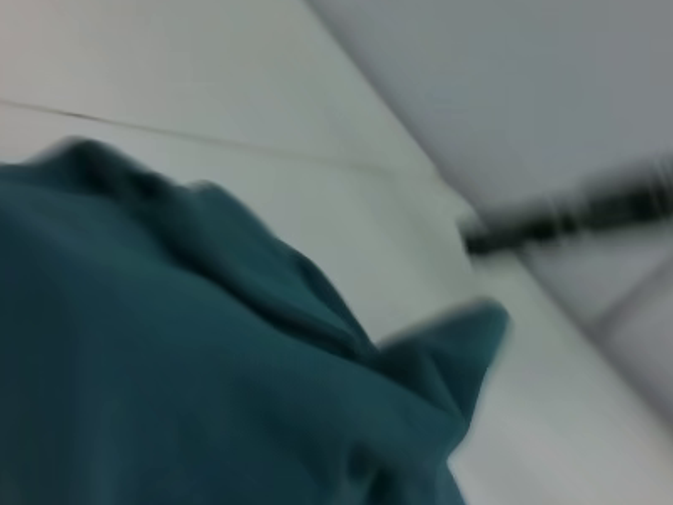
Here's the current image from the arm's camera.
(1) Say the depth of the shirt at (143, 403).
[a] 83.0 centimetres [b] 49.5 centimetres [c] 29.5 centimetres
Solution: c
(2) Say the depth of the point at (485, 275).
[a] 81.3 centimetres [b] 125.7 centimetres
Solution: a
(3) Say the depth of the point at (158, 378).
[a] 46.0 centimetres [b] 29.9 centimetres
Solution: b
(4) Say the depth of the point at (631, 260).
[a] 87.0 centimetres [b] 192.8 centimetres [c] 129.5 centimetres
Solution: a
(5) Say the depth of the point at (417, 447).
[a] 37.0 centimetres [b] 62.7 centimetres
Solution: a
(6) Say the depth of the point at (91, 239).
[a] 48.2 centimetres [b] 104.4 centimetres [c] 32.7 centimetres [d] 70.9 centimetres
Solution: c
